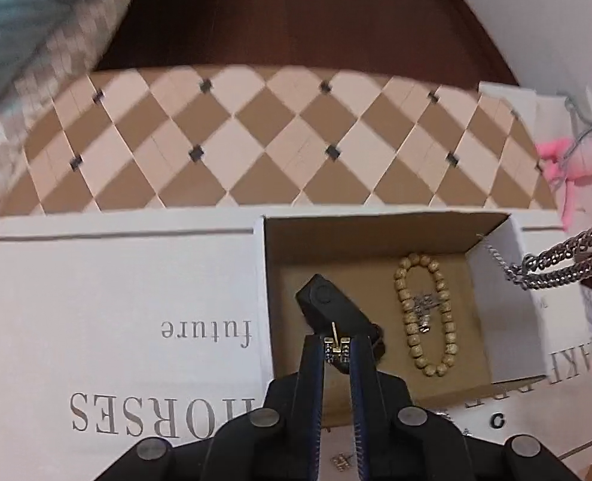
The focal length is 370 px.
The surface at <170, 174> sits 29.9 cm from the camera.
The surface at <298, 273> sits 27.2 cm from the camera.
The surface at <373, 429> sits 7.6 cm from the camera.
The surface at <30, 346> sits 23.0 cm from the camera.
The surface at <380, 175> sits 31.6 cm from the camera.
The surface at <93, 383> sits 22.7 cm from the camera.
